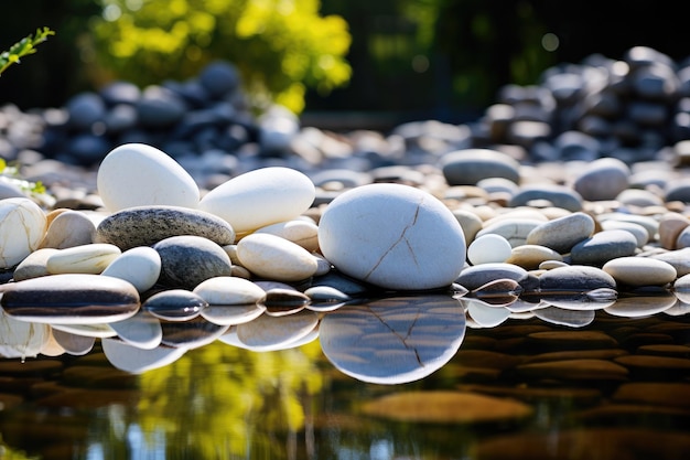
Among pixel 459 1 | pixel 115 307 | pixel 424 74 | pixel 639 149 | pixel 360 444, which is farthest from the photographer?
pixel 424 74

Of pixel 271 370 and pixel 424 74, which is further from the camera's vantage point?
pixel 424 74

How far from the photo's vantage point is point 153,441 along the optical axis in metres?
1.75

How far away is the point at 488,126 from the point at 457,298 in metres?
9.18

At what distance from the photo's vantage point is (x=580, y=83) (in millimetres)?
13078

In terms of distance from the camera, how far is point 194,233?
3.73 metres

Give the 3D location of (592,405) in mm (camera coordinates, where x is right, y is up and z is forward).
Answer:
(530, -375, 1981)

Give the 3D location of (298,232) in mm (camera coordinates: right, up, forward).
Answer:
(-199, -9, 3930)

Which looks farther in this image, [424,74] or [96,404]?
[424,74]

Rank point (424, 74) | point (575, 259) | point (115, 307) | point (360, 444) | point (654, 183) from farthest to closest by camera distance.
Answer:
1. point (424, 74)
2. point (654, 183)
3. point (575, 259)
4. point (115, 307)
5. point (360, 444)

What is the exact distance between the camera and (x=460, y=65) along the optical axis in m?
20.4

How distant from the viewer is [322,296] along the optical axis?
3441mm

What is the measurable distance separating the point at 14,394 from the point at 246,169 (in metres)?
7.39

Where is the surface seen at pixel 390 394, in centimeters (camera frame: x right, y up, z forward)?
(10, -37, 207)

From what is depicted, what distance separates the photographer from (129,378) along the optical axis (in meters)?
2.26

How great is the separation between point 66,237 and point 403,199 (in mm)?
1437

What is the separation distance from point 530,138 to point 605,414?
33.7ft

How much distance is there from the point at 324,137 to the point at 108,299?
34.0ft

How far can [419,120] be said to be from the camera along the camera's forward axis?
1869 centimetres

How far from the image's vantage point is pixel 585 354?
252 centimetres

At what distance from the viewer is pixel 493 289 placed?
11.9 feet

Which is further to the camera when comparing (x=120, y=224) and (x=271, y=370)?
(x=120, y=224)

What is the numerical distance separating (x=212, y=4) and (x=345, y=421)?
12541 mm
